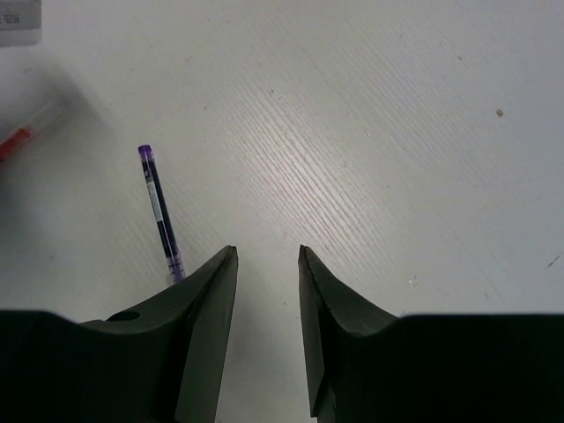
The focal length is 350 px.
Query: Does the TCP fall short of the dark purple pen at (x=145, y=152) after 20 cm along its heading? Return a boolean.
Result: False
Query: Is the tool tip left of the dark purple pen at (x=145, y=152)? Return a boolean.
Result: False
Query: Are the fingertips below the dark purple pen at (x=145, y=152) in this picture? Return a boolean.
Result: True
